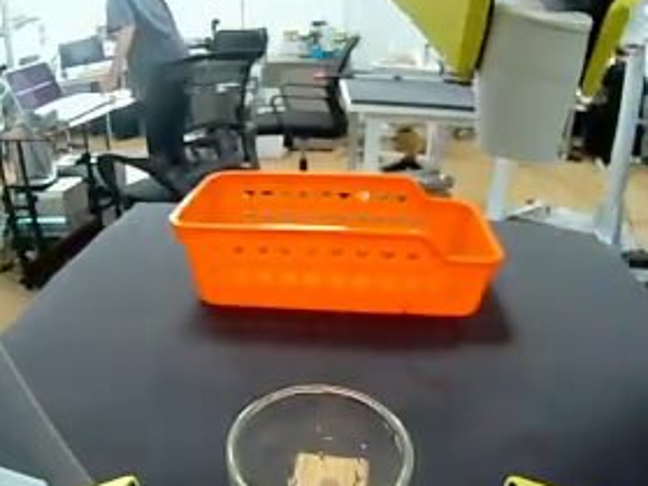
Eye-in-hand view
Question: Is the distance from the camera to the spot at <254, 40> greater than the distance to the spot at <577, 373>? Return a boolean.
Answer: True

Question: Compare the depth of the spot at <307, 63> and the spot at <433, 122>. Which is farther?
Answer: The spot at <307, 63>

Question: How far away from the viewer does the spot at <114, 252> sit?
Answer: 0.56 meters

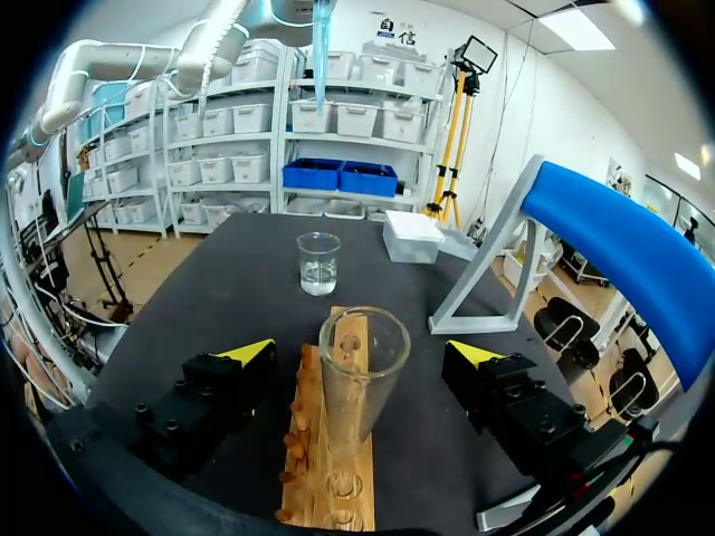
Question: Is the distance from the camera to the spot at <235, 210> greater than the distance to the spot at <539, 370>? Return a boolean.
Answer: True

Question: Compare the depth of the spot at <274, 125> and the spot at <434, 276>. Which is farther?
Answer: The spot at <274, 125>

Question: How far away from the viewer does the spot at <235, 207> sit?
Answer: 1.75 meters

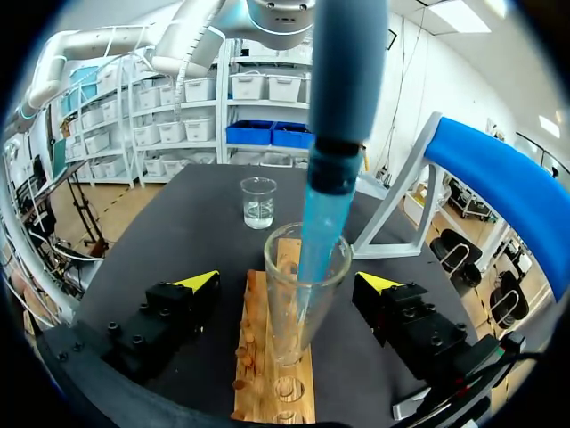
Question: Is the distance from the camera to the spot at <187, 220> greater than the distance to the spot at <268, 109>? Return a boolean.
Answer: False

Question: Compare the depth of the spot at <190, 117> and the spot at <235, 172>. Which is farther?
Answer: The spot at <190, 117>

Question: How far away from the viewer does the spot at <142, 105> sit?
Answer: 1.37 meters

